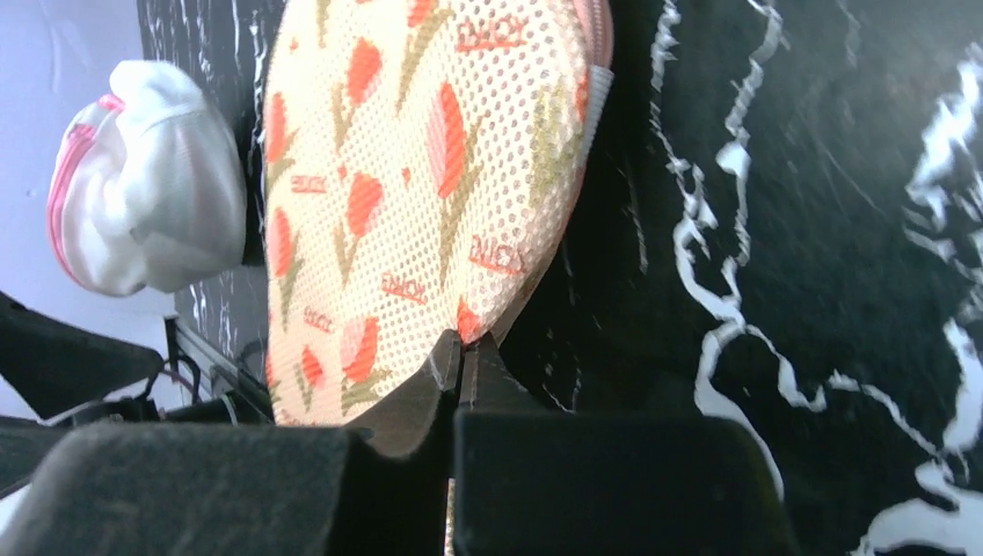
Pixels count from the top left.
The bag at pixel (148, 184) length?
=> approximately 160 mm
